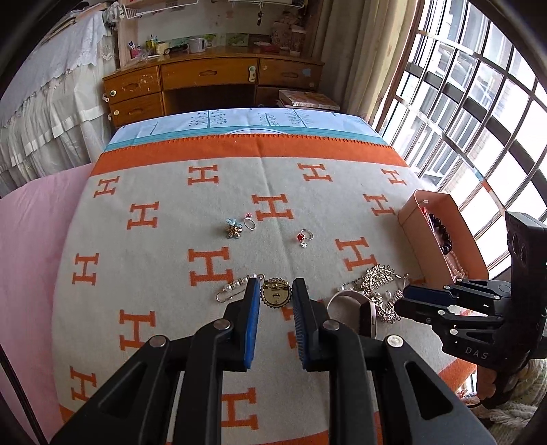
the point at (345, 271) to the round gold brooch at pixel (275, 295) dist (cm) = 13.1
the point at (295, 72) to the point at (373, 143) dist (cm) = 76.6
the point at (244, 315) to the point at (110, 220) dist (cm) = 26.2
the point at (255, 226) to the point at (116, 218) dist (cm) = 19.6
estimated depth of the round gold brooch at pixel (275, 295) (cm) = 12.8
